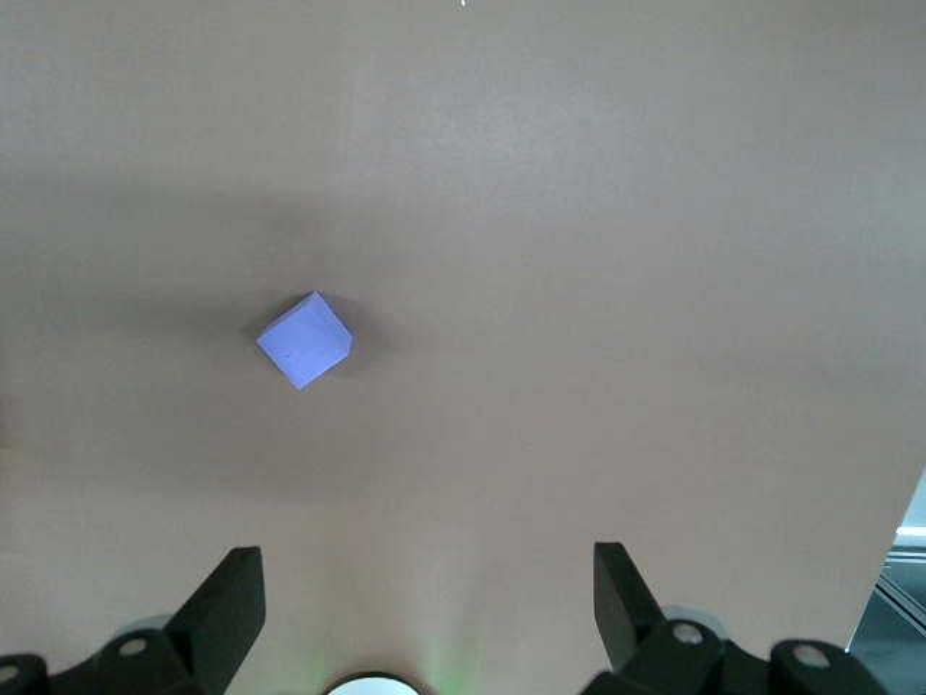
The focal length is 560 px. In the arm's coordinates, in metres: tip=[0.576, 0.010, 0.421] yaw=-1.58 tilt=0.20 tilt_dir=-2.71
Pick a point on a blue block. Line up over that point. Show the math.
Blue block: pixel (307, 340)
Going straight down, the gripper lands at: (414, 285)
Gap right in the picture ~ -0.100 m
Gap up in the picture ~ -0.038 m
Picture right, in the arm's axes = (cos(yaw), sin(yaw)) = (cos(-1.58), sin(-1.58)) = (-0.009, -1.000)
Picture up, in the arm's axes = (-sin(yaw), cos(yaw)) = (1.000, -0.009)
Move = gap right * picture right + gap up * picture up = -0.100 * (-0.009, -1.000) + (-0.038) * (1.000, -0.009) = (-0.037, 0.100) m
Goal = tip + move = (0.576, 0.010) + (-0.037, 0.100) = (0.539, 0.110) m
Length of the move = sqrt((-0.037)**2 + 0.100**2) = 0.107 m
Lined up before the move (within 0.02 m)? 0.107 >= 0.02, so no
